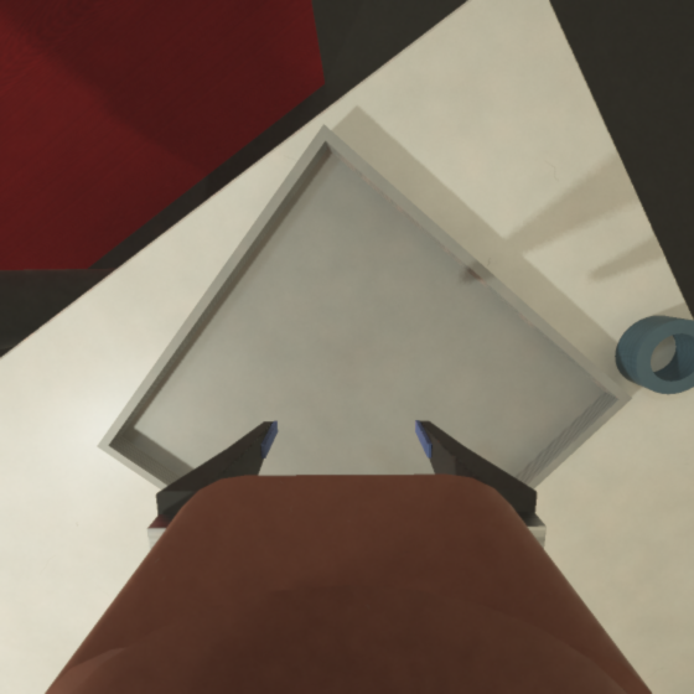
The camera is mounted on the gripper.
How far does the TCP still need to travel forward to reach the level of the roll of tape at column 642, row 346?
1: 13.6 centimeters
2: 6.7 centimeters

2: 6.7 centimeters

sideways + vertical offset from gripper axis to the tray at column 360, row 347
1: right by 1.0 centimeters and down by 2.1 centimeters
2: right by 1.0 centimeters and up by 2.1 centimeters

2: right by 1.0 centimeters and up by 2.1 centimeters

Which ways, and how much each, should the gripper shift so its fingertips land on the spot at column 690, row 640?
1: left by 29.7 centimeters, down by 23.6 centimeters and forward by 9.8 centimeters
2: right by 29.7 centimeters, up by 23.6 centimeters and forward by 9.8 centimeters
3: right by 29.7 centimeters, down by 23.6 centimeters and forward by 9.8 centimeters
4: left by 29.7 centimeters, up by 23.6 centimeters and forward by 9.8 centimeters

3: right by 29.7 centimeters, down by 23.6 centimeters and forward by 9.8 centimeters

What left-right shift would put the TCP in line with the roll of tape?
1: left by 19.0 centimeters
2: right by 19.0 centimeters

2: right by 19.0 centimeters

Q: how far are the fingertips from the spot at column 506, row 148?
1: 19.6 centimeters
2: 9.4 centimeters

1: 19.6 centimeters

In order to align with the spot at column 295, row 366, should the arm translate left or right?
1: left
2: right

1: left

How far forward is the tray, measured from the fingertips along where the gripper points?
1: 12.6 centimeters
2: 8.8 centimeters
3: 18.0 centimeters

2: 8.8 centimeters

